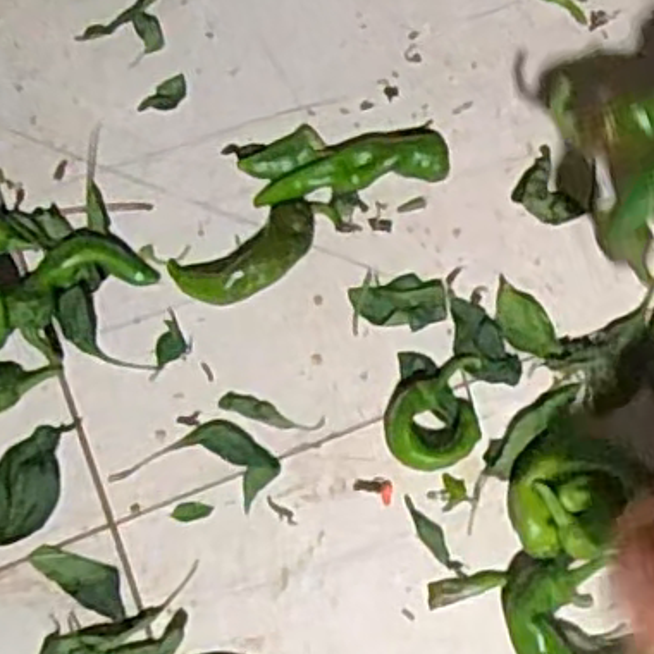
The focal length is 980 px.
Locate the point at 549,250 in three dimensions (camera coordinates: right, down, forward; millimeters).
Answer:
(102, -35, 445)

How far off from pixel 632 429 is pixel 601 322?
0.161ft

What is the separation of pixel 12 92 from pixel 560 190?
0.865 ft

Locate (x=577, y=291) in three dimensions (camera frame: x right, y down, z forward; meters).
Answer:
(0.114, -0.016, 0.440)

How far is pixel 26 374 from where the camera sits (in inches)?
16.91

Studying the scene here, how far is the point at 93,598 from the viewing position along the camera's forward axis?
0.416 metres

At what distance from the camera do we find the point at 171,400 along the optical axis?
433 millimetres

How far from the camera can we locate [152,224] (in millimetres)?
448

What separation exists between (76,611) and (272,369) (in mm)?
130

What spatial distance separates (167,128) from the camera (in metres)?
0.459

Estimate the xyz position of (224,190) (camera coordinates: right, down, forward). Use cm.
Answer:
(-4.7, -6.4, 45.2)

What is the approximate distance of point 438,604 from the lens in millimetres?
416

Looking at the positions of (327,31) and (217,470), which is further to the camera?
(327,31)

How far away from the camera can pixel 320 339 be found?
439 mm

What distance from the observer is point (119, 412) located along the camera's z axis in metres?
0.432

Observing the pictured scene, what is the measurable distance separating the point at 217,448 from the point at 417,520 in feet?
0.301

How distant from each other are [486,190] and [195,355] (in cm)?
15.4

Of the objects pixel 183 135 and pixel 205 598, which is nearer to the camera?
pixel 205 598

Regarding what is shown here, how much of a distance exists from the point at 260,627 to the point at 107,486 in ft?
0.291

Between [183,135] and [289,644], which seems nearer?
[289,644]

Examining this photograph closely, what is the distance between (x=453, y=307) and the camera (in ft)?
1.432
